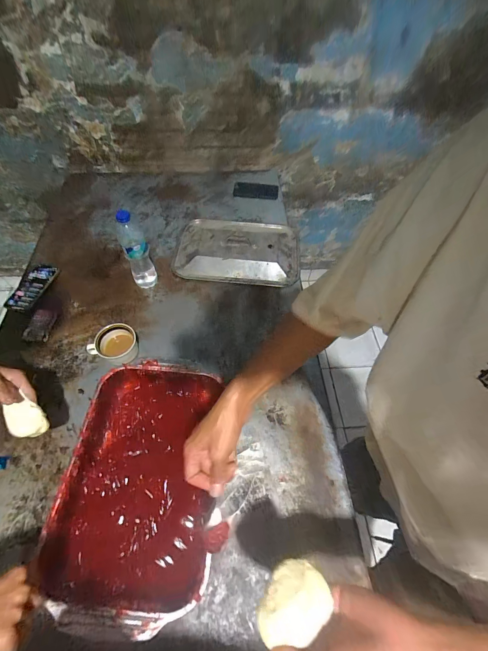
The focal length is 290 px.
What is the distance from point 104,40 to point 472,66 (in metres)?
1.142

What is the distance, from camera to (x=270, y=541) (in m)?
0.538

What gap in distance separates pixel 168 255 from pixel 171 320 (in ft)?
0.806

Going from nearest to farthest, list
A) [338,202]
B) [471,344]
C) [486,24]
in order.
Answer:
[471,344] < [486,24] < [338,202]

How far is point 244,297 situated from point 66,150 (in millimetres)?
942

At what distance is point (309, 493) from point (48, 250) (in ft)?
3.241

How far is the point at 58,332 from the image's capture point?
74.8 cm

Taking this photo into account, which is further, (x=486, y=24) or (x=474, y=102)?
(x=474, y=102)

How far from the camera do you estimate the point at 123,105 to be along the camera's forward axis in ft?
3.285

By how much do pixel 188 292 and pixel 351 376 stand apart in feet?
3.402

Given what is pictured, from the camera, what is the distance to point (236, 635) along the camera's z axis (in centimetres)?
47.1

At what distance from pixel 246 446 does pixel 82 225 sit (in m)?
0.865

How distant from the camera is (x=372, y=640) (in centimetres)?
26.7

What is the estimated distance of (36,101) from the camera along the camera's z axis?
3.170 ft

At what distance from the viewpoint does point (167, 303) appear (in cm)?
79.6

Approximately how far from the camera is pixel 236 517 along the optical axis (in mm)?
553

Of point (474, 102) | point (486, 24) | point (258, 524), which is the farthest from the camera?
point (474, 102)

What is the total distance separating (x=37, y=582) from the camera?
0.434 meters

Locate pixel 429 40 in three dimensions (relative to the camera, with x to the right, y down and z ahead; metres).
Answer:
(0.539, -0.828, 0.856)

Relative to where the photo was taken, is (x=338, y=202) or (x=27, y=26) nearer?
(x=27, y=26)

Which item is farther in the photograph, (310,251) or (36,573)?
(310,251)

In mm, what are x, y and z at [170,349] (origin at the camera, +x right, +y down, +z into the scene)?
(-178, 58, 718)

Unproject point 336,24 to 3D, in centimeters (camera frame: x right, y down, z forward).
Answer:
(26.1, -85.1, 83.4)
